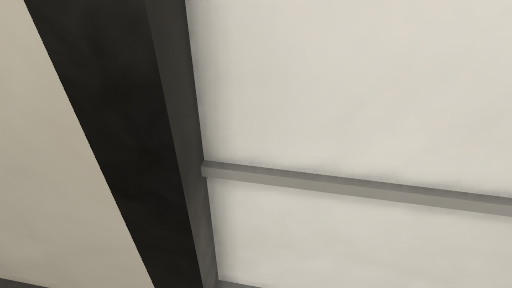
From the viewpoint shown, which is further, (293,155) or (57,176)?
(57,176)

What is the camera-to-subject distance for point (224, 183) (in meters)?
0.354

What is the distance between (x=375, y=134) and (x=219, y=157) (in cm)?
20.1

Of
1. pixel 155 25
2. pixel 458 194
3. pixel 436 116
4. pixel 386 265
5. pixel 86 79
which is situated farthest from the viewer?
pixel 386 265

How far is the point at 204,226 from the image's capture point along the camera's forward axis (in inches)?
14.63

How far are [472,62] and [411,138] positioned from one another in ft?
0.293

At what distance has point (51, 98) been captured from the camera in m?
0.389

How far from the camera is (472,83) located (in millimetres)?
225

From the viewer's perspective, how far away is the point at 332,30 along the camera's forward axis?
0.218m

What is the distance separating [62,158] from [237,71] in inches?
17.51

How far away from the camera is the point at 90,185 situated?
0.506 metres

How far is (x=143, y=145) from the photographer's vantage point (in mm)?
241

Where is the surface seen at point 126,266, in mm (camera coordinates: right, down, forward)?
(-393, 372, 702)

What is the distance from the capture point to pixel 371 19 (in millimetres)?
209

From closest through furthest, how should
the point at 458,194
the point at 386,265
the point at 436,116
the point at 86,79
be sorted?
the point at 86,79 < the point at 436,116 < the point at 458,194 < the point at 386,265

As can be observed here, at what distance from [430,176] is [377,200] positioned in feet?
0.233

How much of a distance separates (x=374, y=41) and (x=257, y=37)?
11.1cm

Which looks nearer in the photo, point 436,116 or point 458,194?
point 436,116

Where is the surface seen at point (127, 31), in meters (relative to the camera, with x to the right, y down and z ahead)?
(-0.099, -0.087, 0.178)

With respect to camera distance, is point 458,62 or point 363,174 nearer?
point 458,62

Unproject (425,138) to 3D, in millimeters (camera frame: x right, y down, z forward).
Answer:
(193, -6, 264)

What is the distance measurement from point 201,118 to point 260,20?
13.5cm

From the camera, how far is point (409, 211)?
0.329 meters
